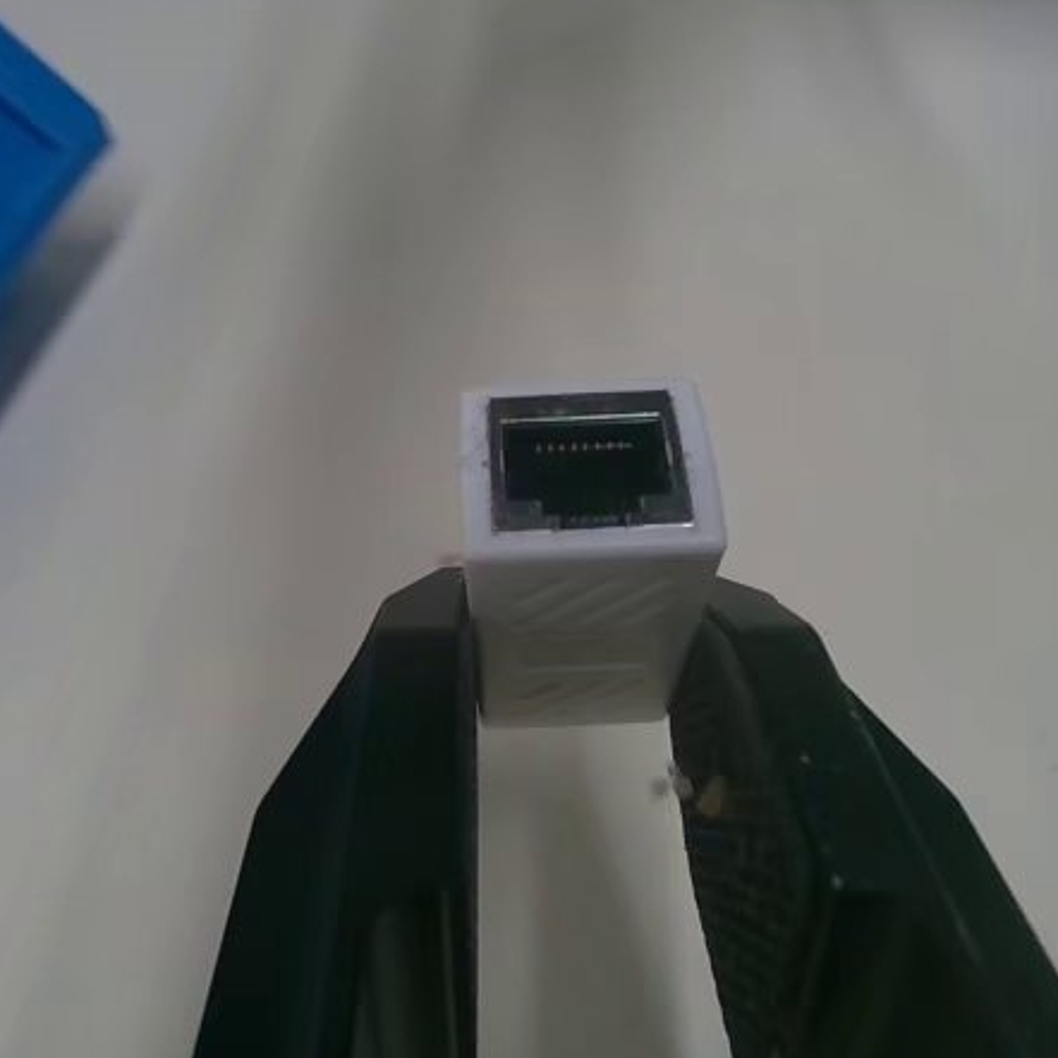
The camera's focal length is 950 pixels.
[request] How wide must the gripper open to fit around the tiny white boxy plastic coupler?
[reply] About 0.8 in.
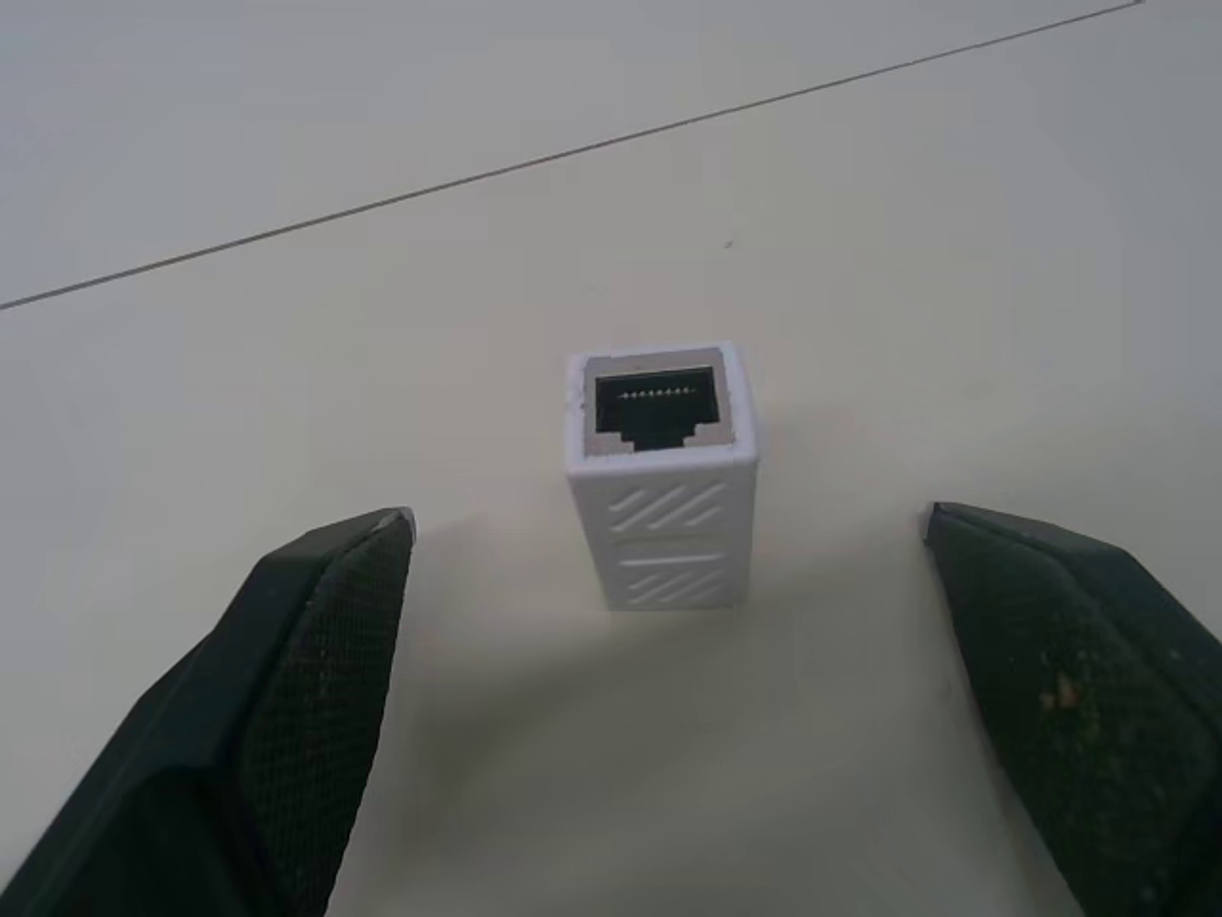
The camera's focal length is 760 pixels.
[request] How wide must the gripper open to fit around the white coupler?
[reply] About 0.8 in.
